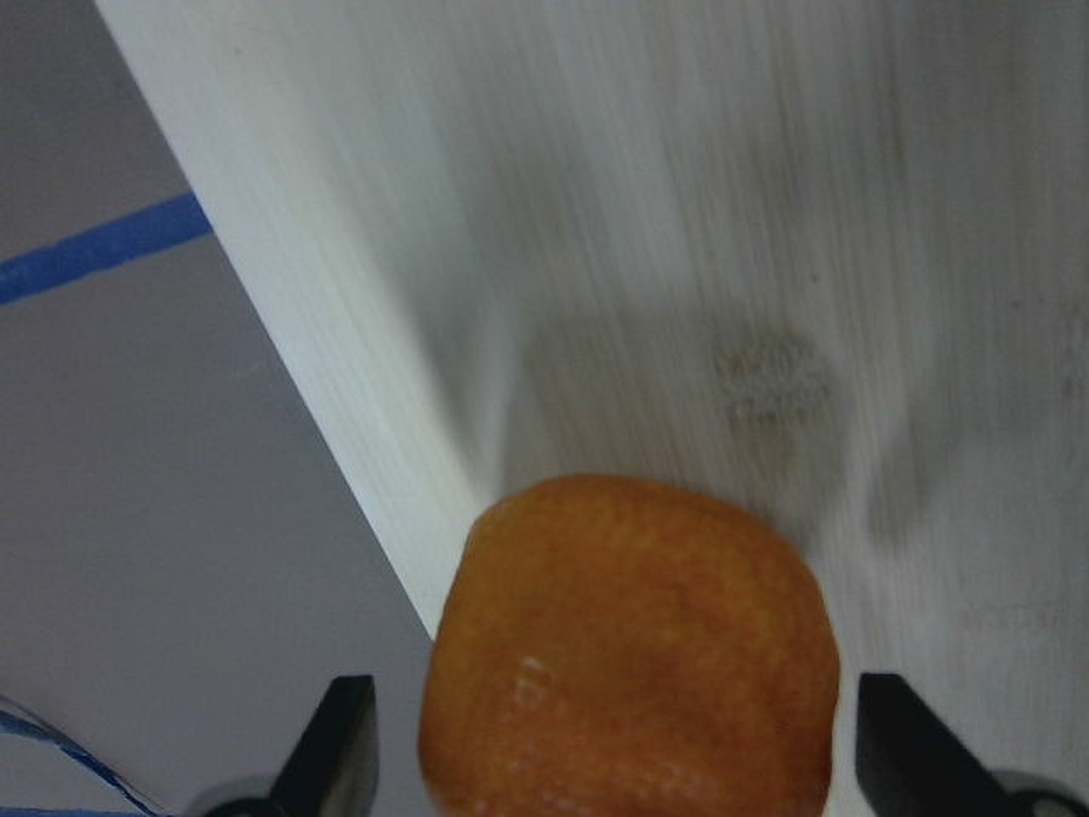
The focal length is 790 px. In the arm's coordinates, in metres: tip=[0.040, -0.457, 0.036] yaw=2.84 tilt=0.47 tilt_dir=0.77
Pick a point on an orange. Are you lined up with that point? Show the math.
Orange: pixel (628, 671)
Where the gripper would land: (633, 588)
Offset right in the picture: about 0.007 m
Offset up in the picture: about 0.040 m (as if seen from straight overhead; perspective puts the point's pixel below the landing spot)
Picture right, in the arm's axes = (cos(yaw), sin(yaw)) = (cos(2.84), sin(2.84)) = (-0.955, 0.297)
Picture up, in the arm's axes = (-sin(yaw), cos(yaw)) = (-0.297, -0.955)
Move = offset right * picture right + offset up * picture up = 0.007 * (-0.955, 0.297) + 0.040 * (-0.297, -0.955) = (-0.019, -0.036) m
Goal = tip + move = (0.040, -0.457) + (-0.019, -0.036) = (0.021, -0.493) m
Distance to move = sqrt((-0.019)^2 + (-0.036)^2) = 0.041 m
Lined up (within 0.02 m)? 0.041 >= 0.02, so no
